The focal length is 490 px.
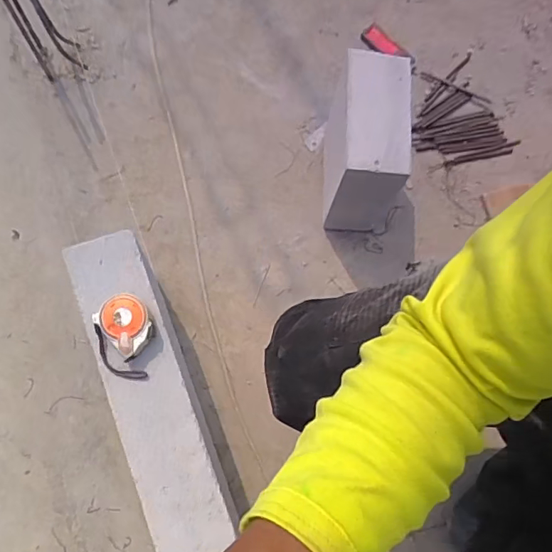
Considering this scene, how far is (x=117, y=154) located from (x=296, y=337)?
61.5 cm

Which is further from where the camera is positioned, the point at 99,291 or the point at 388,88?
the point at 388,88

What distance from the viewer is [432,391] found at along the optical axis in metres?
0.261

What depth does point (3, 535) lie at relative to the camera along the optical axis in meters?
0.771

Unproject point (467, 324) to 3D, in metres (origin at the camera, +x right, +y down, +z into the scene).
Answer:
(0.102, 0.027, 0.258)

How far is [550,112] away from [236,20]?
2.208 feet

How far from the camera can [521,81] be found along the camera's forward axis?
108.4 centimetres

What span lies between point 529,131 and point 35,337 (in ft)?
3.424

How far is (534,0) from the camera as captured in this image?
1.123 metres

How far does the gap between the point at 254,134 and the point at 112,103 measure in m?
0.282

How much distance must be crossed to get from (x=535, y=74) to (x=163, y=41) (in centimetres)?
77.5

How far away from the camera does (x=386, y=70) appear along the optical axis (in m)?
0.788

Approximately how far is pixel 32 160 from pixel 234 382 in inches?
22.51

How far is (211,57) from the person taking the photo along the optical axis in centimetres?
104.7

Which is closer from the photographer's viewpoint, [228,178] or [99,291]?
[99,291]

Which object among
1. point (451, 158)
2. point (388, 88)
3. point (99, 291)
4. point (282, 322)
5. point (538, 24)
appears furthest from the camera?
point (538, 24)

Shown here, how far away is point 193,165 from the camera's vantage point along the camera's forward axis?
96.2 centimetres

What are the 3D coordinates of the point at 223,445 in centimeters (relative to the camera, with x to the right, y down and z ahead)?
(-8.9, 29.4, 81.2)

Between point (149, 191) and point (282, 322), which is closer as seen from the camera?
point (282, 322)

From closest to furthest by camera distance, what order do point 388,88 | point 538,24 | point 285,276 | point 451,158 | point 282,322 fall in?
point 282,322, point 388,88, point 285,276, point 451,158, point 538,24

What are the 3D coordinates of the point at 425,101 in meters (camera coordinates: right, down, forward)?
(0.302, -0.343, 1.041)

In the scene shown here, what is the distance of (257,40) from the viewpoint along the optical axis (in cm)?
106.6

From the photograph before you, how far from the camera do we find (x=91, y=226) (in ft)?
3.043
